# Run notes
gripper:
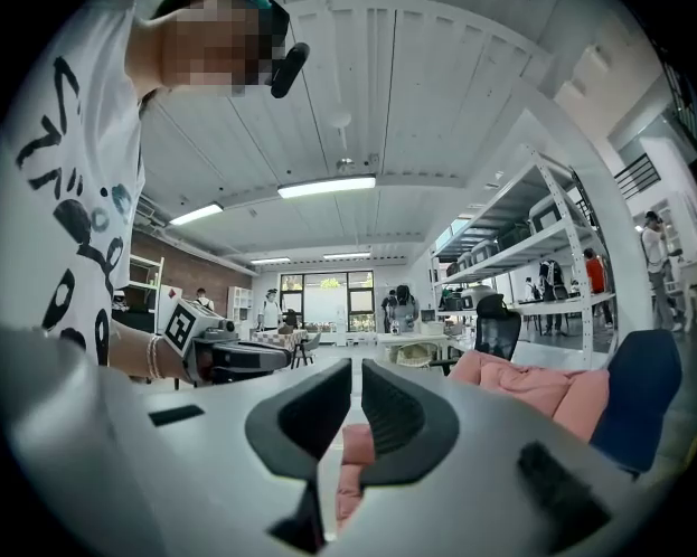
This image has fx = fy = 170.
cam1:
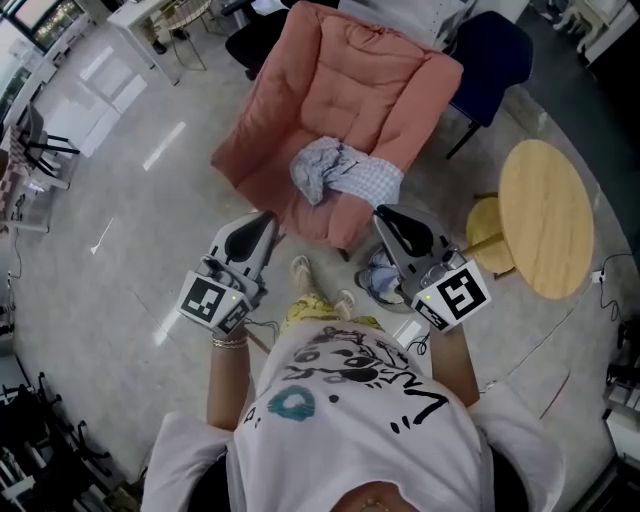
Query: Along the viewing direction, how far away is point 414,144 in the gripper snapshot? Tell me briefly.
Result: Somewhere near 1.60 metres.
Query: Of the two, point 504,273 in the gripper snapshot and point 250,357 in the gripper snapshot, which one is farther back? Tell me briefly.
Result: The more distant is point 504,273 in the gripper snapshot.
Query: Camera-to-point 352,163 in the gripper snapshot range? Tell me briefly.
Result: Roughly 1.55 metres.
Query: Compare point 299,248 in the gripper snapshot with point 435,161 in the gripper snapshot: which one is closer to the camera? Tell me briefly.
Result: Looks like point 435,161 in the gripper snapshot.
